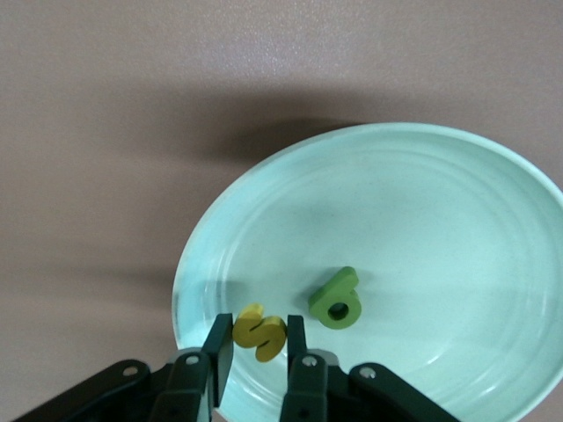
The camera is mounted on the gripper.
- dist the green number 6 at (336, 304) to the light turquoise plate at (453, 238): 7 cm
